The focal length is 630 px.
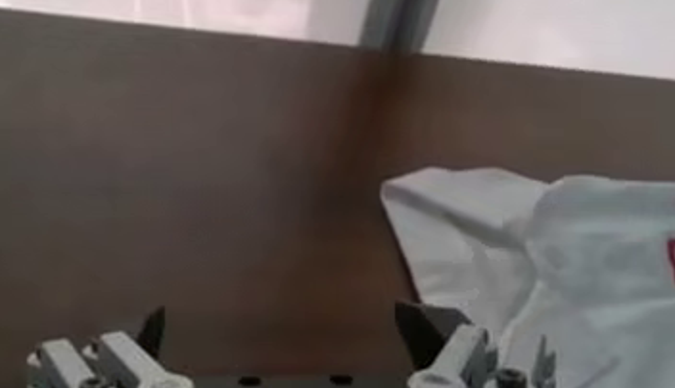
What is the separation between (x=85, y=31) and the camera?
63.7 centimetres

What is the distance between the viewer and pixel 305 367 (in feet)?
1.275

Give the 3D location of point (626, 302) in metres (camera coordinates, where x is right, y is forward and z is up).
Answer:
(0.196, 0.463, -0.074)

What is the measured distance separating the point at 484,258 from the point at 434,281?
46 millimetres

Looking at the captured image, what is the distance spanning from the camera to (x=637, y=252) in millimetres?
501

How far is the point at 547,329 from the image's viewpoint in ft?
1.410

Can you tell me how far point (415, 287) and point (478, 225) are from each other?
0.250ft

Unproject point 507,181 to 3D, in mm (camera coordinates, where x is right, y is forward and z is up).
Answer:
(139, 548, 11)

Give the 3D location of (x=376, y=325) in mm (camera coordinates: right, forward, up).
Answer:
(24, 425, -86)

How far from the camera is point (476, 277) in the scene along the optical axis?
1.522 feet

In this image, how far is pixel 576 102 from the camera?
2.394ft

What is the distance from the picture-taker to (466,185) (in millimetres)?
533

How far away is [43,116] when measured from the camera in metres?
0.511

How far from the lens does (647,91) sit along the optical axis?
31.03 inches
